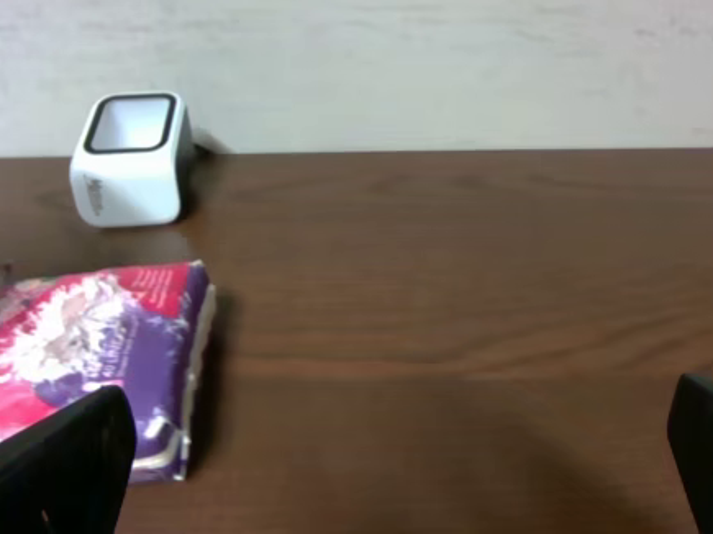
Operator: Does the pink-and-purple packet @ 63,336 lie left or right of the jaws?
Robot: left
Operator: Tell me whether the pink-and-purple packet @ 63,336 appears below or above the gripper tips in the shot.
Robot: above
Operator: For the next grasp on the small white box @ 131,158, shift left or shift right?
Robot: left
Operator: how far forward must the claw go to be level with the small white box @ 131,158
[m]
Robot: 0.362
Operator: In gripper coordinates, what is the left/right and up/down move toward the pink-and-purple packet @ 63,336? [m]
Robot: 0.166 left / 0.084 down
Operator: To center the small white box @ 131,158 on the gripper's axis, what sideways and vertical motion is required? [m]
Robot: 0.222 left / 0.054 down
